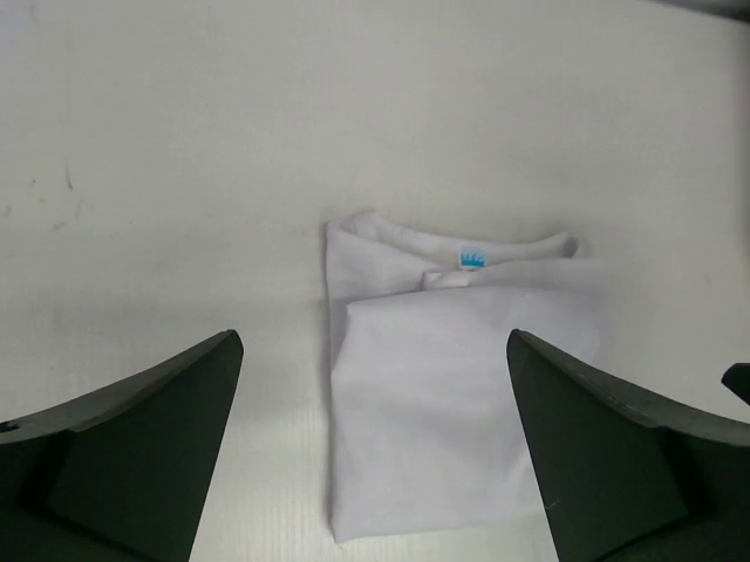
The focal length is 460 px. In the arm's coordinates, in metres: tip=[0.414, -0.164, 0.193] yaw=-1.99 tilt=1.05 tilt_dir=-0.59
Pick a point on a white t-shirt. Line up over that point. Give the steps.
White t-shirt: pixel (457, 386)
Going straight down, the gripper lands at: (301, 347)
Gap right in the image: about 0.117 m
Gap up in the image: about -0.029 m
Image right, in the arm's axes = (cos(yaw), sin(yaw)) = (cos(-1.99), sin(-1.99)) = (-0.407, -0.913)
Image up, in the arm's axes = (-sin(yaw), cos(yaw)) = (0.913, -0.407)
Move = gap right * image right + gap up * image up = 0.117 * (-0.407, -0.913) + (-0.029) * (0.913, -0.407) = (-0.074, -0.095) m
Target = tip + move = (0.414, -0.164) + (-0.074, -0.095) = (0.340, -0.259) m
Length of the move = sqrt((-0.074)^2 + (-0.095)^2) = 0.120 m
Lined up already (within 0.02 m)? 0.120 >= 0.02, so no
